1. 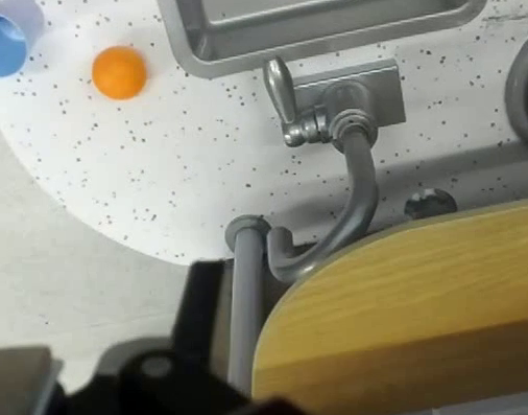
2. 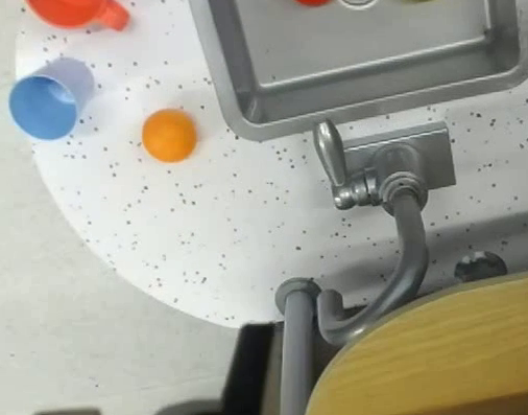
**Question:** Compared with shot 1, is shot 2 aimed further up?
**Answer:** yes

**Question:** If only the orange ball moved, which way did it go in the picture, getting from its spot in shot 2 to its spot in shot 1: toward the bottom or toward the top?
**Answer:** toward the top

